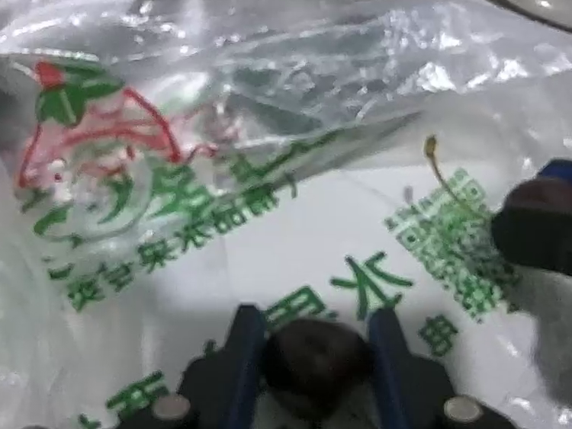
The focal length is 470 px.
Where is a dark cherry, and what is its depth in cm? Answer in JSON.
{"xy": [313, 360], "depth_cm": 10.5}
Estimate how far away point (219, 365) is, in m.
0.093
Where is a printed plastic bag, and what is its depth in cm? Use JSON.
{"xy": [131, 140], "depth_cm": 13.0}
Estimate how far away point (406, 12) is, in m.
0.127
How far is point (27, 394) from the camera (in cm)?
11.1
